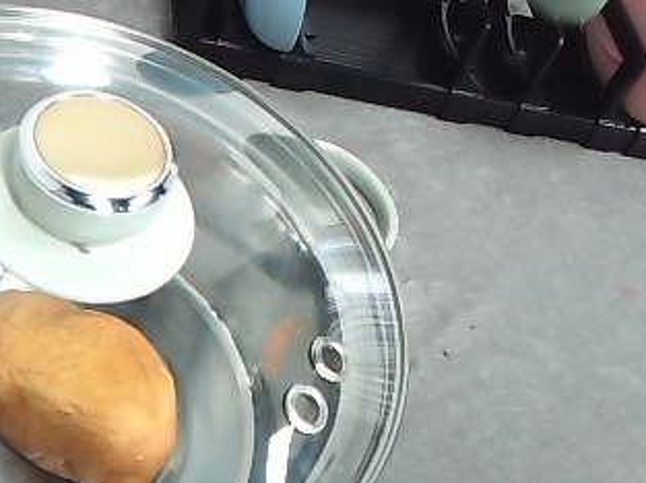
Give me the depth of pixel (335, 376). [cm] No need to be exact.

Roughly 33 centimeters from the viewpoint.

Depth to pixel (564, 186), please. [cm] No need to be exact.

Maybe 68 centimeters.

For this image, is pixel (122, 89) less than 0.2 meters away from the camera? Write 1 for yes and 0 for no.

0

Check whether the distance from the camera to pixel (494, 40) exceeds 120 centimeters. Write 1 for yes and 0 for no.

0

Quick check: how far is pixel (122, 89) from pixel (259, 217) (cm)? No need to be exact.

Somewhere around 8 centimeters.

